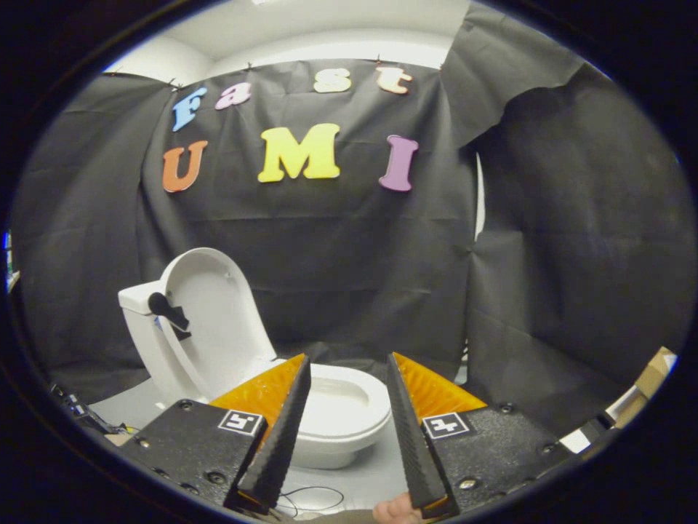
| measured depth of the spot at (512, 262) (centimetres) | 66.1 |
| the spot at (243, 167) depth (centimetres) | 103.6 |
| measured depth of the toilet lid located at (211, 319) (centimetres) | 56.6 |
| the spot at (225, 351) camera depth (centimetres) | 58.3 |
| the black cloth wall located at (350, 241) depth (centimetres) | 113.2 |
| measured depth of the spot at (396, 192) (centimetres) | 105.8 |
